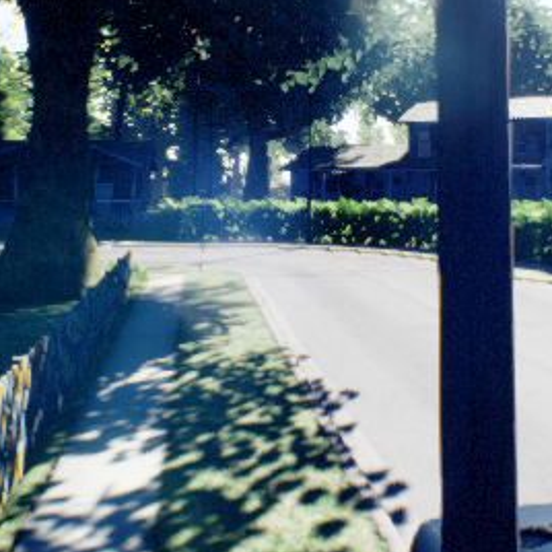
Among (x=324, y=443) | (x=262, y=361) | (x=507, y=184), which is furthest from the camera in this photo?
(x=262, y=361)

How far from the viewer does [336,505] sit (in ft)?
22.8

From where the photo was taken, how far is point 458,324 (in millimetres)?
1893

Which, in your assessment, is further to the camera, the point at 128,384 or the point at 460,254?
the point at 128,384

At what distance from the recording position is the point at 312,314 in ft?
55.5

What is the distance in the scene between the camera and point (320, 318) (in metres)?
16.4

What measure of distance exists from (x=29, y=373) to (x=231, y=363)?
15.0 feet

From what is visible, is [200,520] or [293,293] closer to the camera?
[200,520]

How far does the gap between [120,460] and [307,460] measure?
2087 mm

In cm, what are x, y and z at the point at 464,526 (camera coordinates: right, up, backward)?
(52, -65, -196)

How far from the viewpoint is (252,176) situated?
71352 millimetres

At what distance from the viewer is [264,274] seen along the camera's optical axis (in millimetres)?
23939

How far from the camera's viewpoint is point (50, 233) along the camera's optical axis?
18.7 metres

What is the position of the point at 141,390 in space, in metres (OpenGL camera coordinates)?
(-1.97, -1.57, -10.68)

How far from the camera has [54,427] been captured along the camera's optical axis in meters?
9.31

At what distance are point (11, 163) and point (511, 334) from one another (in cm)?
4688

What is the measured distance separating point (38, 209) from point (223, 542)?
47.0ft

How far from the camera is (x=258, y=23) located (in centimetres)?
2009

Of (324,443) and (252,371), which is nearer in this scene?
(324,443)

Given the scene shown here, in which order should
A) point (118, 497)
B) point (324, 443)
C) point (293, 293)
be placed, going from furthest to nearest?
point (293, 293) > point (324, 443) > point (118, 497)

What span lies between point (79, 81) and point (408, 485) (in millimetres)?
15239

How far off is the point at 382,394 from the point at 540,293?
10.9 metres

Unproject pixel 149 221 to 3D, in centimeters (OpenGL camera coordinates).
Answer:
(-1088, 512, -5869)
